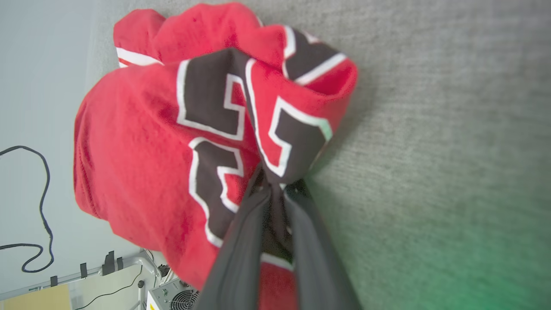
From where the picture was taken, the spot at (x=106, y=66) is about 0.264m away.
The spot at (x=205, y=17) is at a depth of 0.094m.
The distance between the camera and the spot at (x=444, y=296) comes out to 0.064m.
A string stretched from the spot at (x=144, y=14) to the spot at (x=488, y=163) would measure 0.205m.
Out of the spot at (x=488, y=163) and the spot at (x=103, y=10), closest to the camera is the spot at (x=488, y=163).
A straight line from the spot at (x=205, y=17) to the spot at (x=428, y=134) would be 0.100m long.
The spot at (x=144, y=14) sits 0.147m from the camera.
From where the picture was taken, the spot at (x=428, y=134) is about 0.061m away.
